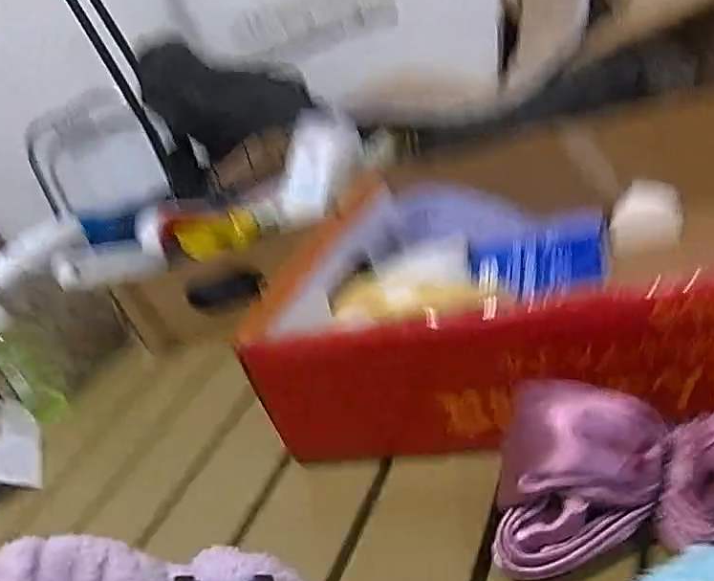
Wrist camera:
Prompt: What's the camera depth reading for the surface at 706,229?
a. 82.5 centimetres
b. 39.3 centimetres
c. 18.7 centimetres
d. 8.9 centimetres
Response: b.

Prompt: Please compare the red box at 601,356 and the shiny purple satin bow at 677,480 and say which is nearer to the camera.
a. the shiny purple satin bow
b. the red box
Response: a.

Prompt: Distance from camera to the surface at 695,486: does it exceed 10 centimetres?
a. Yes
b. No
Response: a.

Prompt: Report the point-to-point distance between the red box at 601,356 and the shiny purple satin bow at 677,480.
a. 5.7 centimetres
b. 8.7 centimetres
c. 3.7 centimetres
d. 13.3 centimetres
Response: a.

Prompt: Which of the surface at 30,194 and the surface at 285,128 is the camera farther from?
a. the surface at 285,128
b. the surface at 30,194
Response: b.

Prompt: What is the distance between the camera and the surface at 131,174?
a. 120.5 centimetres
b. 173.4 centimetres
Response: a.

